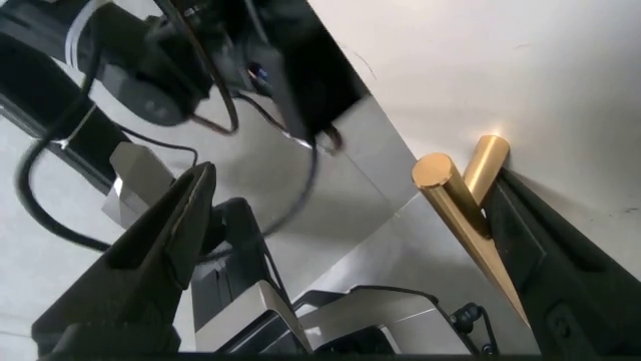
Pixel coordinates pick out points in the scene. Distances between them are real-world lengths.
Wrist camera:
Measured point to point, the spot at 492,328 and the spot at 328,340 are 34.8 cm apart.
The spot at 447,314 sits 72.2 cm from the camera.
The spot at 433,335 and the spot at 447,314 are 6.6 cm apart.
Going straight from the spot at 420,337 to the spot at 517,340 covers 18.4 cm.
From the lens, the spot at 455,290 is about 76.7 cm away.
